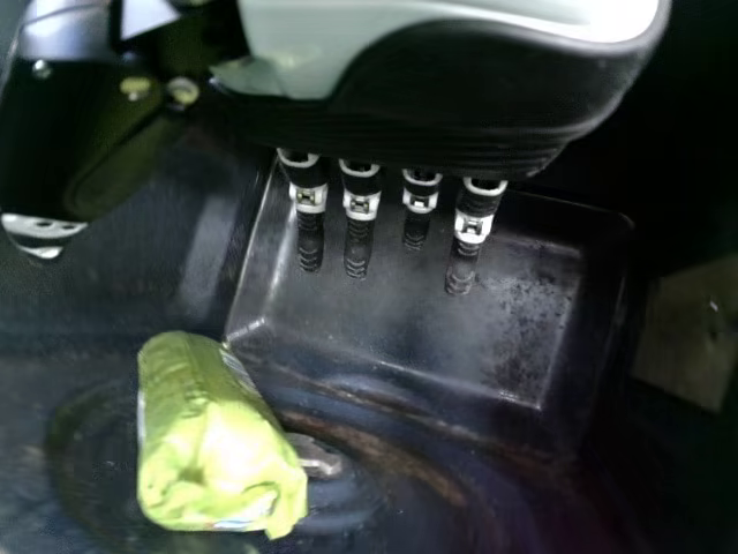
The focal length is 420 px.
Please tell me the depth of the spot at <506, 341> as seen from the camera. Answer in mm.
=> ~311 mm
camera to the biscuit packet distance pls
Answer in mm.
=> ~111 mm
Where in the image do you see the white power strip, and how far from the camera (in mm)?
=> White power strip not visible
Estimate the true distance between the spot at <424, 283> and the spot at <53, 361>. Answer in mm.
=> ~261 mm
